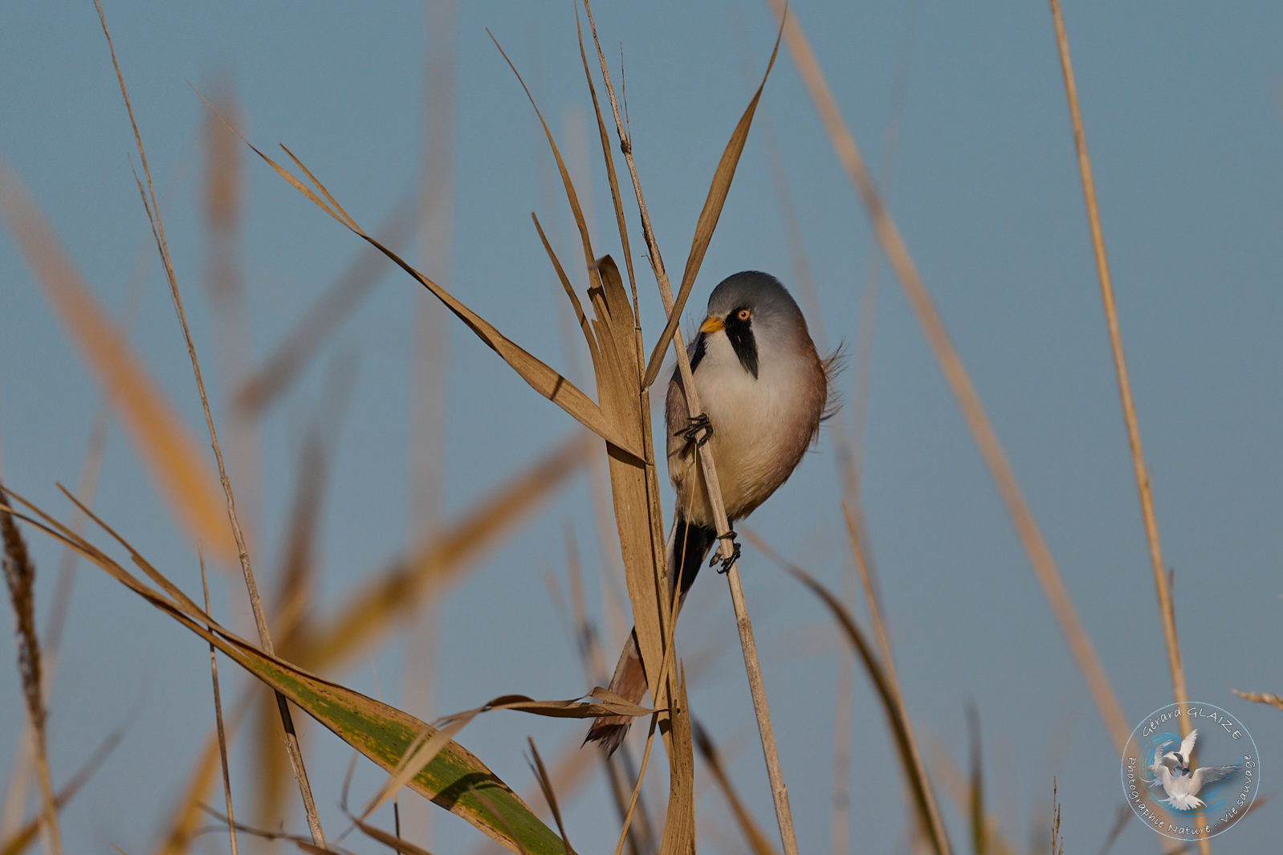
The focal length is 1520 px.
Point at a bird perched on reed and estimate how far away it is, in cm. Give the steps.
Position in the image: (735, 429)
Endpoints: (612, 749), (785, 291)
Apparent span = √((785 − 612)² + (749 − 291)²) = 490 px
True span ≈ 14.2 cm
Depth = focal length × true span / apparent span = 1520 × 14.2 / 490 = 44.0 cm
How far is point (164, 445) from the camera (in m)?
0.34
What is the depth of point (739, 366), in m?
0.43
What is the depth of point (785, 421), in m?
0.45
